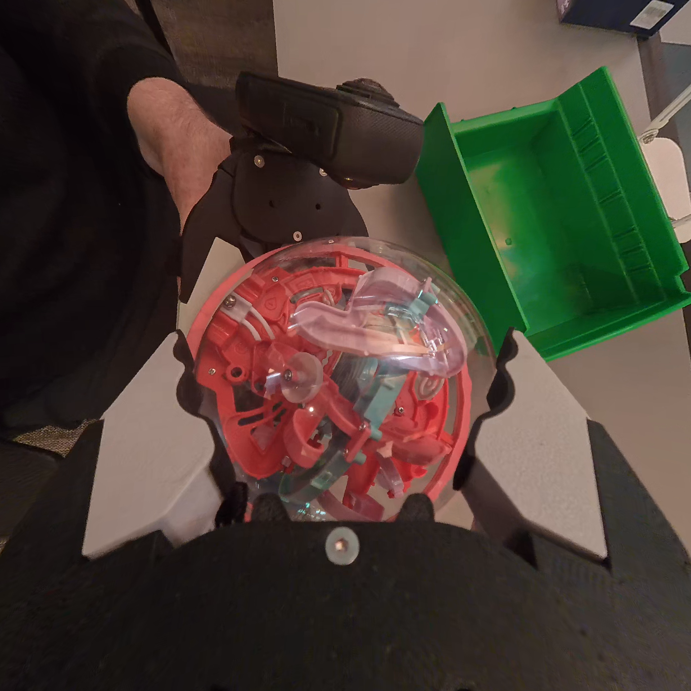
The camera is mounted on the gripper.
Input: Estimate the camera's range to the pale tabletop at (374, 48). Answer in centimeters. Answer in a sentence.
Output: The camera is separated from the pale tabletop at (374, 48) by 39.9 cm.
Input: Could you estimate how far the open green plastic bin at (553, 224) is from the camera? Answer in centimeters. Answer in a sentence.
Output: The open green plastic bin at (553, 224) is at a depth of 41.3 cm.
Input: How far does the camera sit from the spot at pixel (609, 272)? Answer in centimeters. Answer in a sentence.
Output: The distance between the camera and the spot at pixel (609, 272) comes out to 37.2 cm.
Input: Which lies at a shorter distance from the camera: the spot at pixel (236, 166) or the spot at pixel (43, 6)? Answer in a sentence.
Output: For the spot at pixel (236, 166) versus the spot at pixel (43, 6), closer to the camera is the spot at pixel (236, 166).
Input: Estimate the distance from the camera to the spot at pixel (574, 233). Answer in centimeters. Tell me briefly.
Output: The spot at pixel (574, 233) sits 40.1 cm from the camera.
